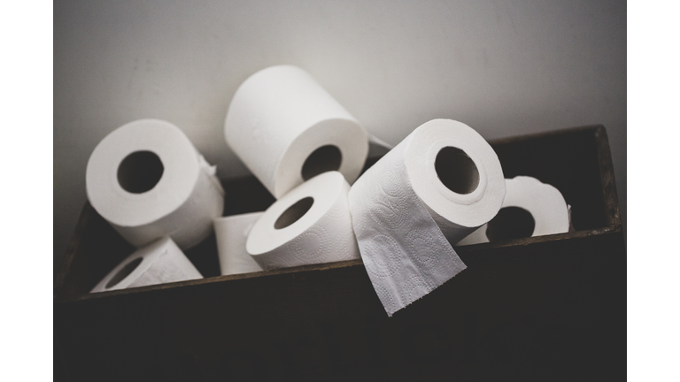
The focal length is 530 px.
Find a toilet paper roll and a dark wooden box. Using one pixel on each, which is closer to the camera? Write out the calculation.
Toilet paper roll: pixel (423, 208), depth ≈ 48.5 cm
Dark wooden box: pixel (351, 320), depth ≈ 55.7 cm
Depths: 48.5 < 55.7
Closer: toilet paper roll
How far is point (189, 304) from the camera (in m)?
0.561
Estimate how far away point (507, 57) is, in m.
0.658
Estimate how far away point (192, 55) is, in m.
0.680
